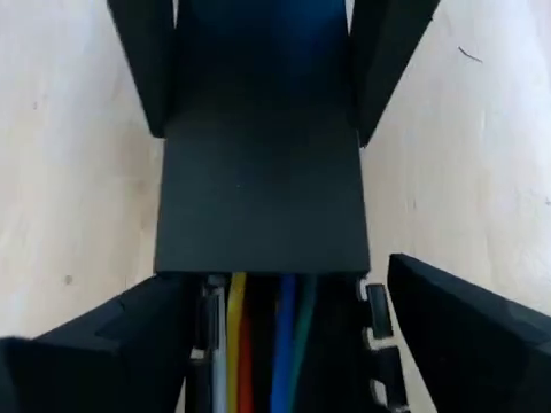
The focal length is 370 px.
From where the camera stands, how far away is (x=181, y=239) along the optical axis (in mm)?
91

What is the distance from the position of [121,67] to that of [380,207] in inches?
5.05

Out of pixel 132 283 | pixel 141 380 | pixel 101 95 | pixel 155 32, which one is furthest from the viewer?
pixel 101 95

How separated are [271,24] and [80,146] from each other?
9.0cm

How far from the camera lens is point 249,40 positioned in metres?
0.111

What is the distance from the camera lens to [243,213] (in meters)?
0.094

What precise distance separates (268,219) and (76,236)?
8.1 centimetres

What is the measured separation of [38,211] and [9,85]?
6.3 cm

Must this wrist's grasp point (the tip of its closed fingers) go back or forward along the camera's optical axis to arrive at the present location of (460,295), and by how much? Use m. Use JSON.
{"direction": "back", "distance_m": 0.032}

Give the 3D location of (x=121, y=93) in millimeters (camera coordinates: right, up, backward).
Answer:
(-67, 49, -158)

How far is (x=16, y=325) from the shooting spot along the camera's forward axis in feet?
0.389

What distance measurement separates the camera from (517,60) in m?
0.191

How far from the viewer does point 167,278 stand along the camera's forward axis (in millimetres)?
86

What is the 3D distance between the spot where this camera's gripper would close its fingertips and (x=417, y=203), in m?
0.072

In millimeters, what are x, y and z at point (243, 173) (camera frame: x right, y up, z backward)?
(-8, 9, -97)

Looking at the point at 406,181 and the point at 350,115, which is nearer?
the point at 350,115

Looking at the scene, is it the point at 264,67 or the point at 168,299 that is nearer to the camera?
the point at 168,299

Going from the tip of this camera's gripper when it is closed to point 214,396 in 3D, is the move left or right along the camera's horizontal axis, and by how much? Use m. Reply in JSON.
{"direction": "left", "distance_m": 0.020}

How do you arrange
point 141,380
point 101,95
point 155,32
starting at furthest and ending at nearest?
point 101,95 → point 155,32 → point 141,380

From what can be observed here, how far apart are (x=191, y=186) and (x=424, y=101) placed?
128mm

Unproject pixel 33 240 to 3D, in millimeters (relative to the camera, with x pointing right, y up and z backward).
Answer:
(-88, -12, -130)

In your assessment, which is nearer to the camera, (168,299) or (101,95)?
(168,299)

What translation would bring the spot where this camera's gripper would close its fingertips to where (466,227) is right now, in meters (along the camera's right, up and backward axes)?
(0.072, 0.012, -0.043)

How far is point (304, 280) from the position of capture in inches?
4.12

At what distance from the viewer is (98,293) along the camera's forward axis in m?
0.126

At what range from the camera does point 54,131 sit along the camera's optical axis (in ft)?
0.482
